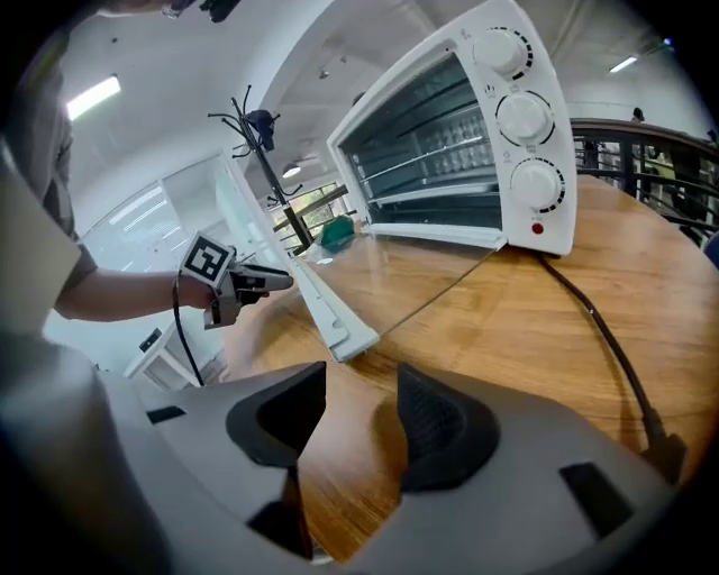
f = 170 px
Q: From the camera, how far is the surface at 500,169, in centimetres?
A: 12.1 centimetres
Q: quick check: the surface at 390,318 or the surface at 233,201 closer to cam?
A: the surface at 390,318
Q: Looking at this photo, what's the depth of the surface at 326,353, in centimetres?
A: 16.8 centimetres
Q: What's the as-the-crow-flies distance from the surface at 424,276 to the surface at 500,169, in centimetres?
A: 14.6 centimetres
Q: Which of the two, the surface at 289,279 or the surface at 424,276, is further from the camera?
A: the surface at 289,279
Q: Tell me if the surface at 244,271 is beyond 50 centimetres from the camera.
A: no
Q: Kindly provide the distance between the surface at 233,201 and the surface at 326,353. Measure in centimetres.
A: 289.8 centimetres
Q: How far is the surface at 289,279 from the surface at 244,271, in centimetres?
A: 8.5 centimetres
